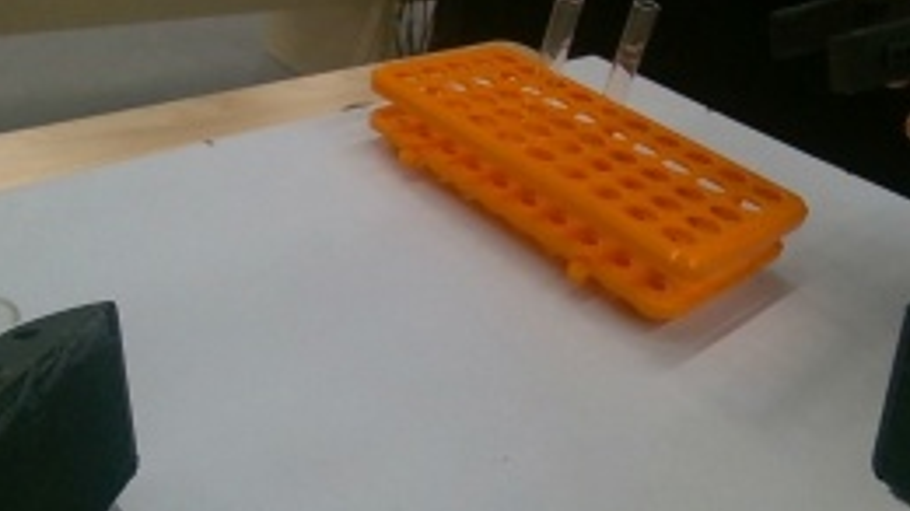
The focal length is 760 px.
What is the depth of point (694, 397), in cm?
34.7
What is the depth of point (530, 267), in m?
0.409
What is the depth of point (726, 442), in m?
0.326
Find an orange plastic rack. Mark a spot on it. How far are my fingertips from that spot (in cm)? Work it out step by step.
Where the fingertips would meet: at (490, 328), depth ≈ 11.2 cm
Orange plastic rack: at (663, 222), depth ≈ 37.1 cm
Ahead = object depth - fingertip depth = 37.1 - 11.2 = 25.9 cm
Right of the fingertips ≈ 10.7 cm
Down from the fingertips ≈ -4.8 cm
Straight-line distance = sqrt(ahead^2 + right^2 + down^2) = sqrt(25.9^2 + 10.7^2 + (-4.8)^2) = 28.4 cm
